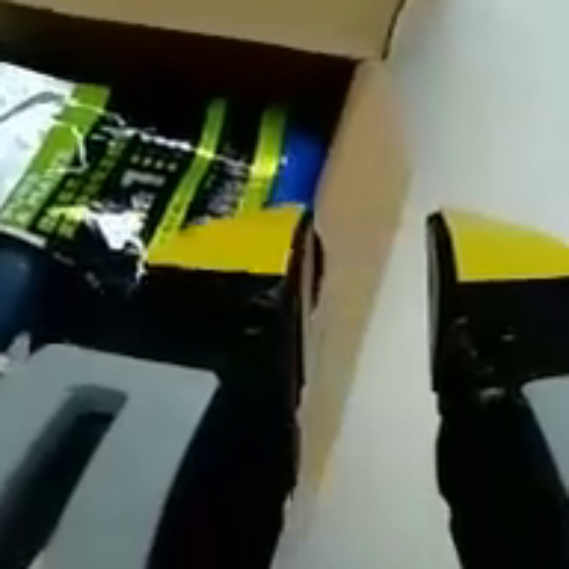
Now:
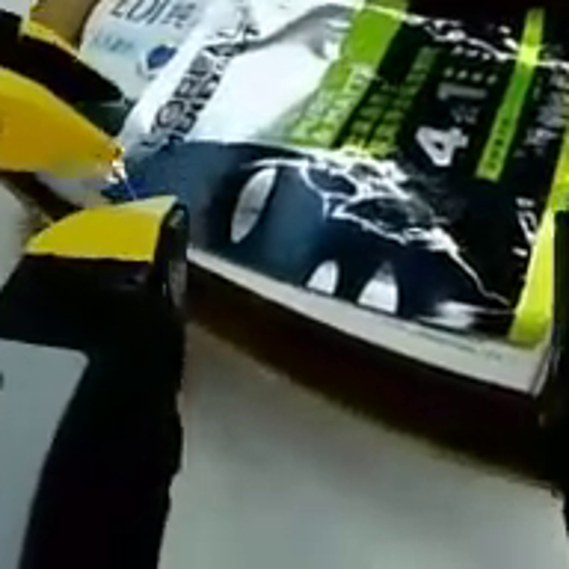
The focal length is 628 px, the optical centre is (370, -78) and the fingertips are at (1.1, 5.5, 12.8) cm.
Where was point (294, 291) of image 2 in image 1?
out of view
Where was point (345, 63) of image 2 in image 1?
[50, 149]
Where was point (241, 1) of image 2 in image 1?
out of view
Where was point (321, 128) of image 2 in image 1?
[23, 210]
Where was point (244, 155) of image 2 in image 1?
out of view
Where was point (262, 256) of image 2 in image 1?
out of view
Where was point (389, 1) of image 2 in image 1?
[94, 89]
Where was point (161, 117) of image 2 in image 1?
out of view
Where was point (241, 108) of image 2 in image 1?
out of view
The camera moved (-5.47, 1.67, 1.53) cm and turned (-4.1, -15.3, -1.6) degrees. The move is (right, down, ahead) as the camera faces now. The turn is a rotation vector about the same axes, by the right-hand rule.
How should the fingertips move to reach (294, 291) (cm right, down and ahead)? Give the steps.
In image 1: out of view, so can't triangulate
Depth ≈ 15.0 cm
Right of the camera ≈ -2.1 cm
Down from the camera ≈ 10.1 cm
Offset = (right, down, depth) − fingertips = (-2.1, 10.1, 15.0) − (1.1, 5.5, 12.8) = (-3.2, 4.6, 2.2) cm
Is that point where the fingertips would close? no
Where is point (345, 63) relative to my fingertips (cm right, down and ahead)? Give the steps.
In image 1: (50, 149)
Lens distortion: too large to triangulate
Depth ≈ 21.6 cm
Right of the camera ≈ -0.9 cm
Down from the camera ≈ 5.0 cm
Offset = (right, down, depth) − fingertips = (-0.9, 5.0, 21.6) − (1.1, 5.5, 12.8) = (-2.0, -0.5, 8.8) cm
Is that point where the fingertips would close? no
